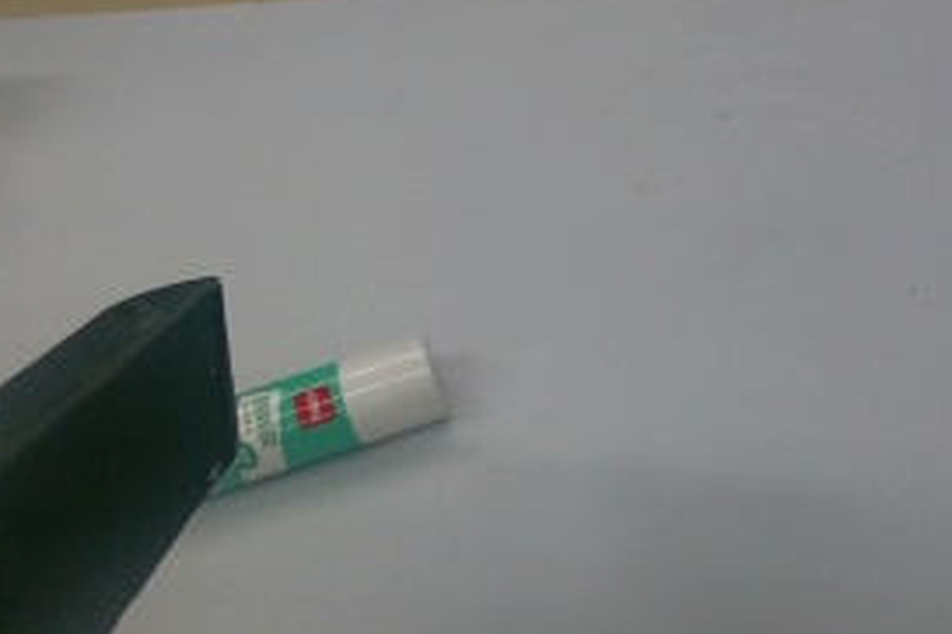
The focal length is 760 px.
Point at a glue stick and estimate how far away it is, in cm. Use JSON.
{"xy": [365, 397], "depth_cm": 20.7}
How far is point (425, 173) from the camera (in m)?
0.304
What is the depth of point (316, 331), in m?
0.255
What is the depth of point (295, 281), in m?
0.273
